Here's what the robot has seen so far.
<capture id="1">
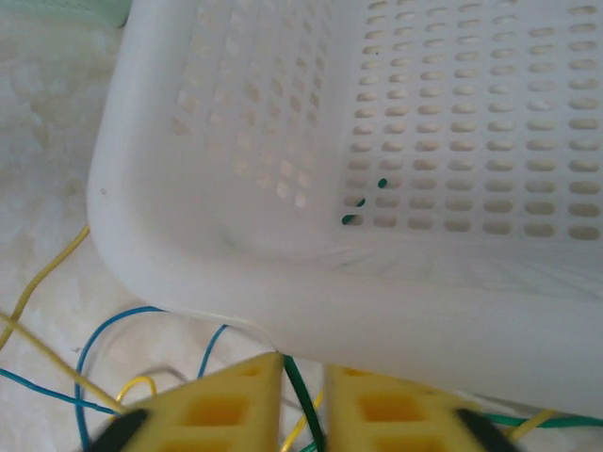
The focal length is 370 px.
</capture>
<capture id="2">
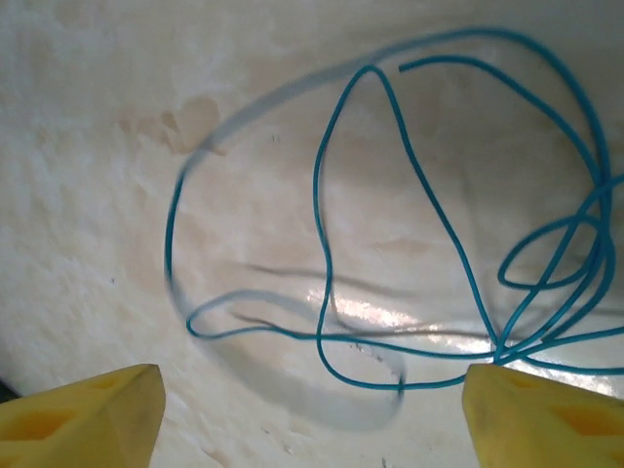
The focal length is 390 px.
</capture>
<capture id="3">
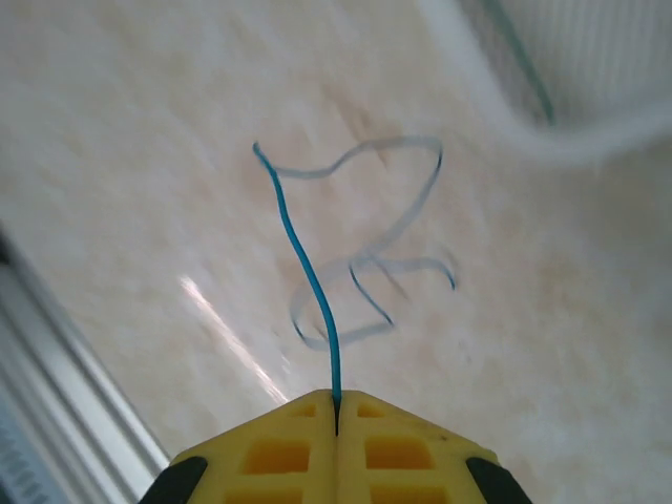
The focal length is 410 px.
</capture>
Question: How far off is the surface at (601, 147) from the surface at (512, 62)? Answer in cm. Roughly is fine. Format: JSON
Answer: {"value_cm": 8}

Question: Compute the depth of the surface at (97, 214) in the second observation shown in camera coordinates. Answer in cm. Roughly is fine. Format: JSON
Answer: {"value_cm": 24}

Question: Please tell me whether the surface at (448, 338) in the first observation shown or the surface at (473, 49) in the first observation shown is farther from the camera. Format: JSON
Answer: {"value": "surface at (473, 49) in the first observation shown"}

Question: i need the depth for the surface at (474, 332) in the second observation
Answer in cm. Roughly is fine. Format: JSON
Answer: {"value_cm": 13}

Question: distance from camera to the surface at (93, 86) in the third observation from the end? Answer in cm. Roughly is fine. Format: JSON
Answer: {"value_cm": 28}

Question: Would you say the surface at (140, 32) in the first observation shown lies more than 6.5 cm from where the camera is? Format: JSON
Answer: {"value": true}

